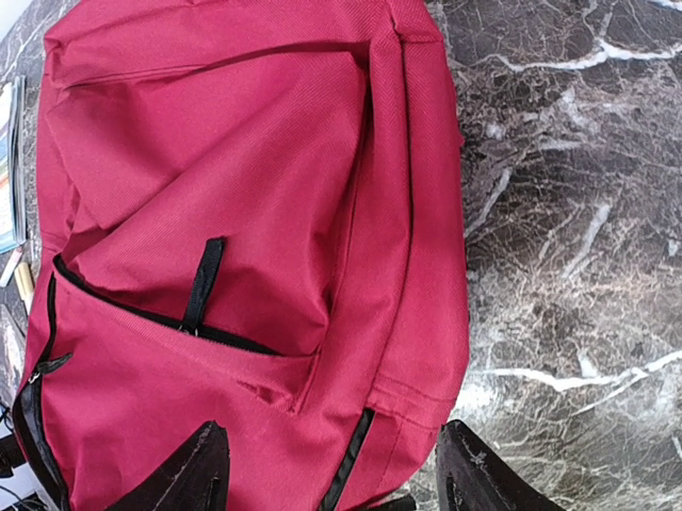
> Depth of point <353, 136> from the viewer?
around 14.7 centimeters
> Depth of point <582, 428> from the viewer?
around 15.2 centimeters
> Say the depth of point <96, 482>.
around 20.4 centimeters
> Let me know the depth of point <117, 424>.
around 23.2 centimeters
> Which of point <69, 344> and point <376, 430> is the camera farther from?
point <69, 344>
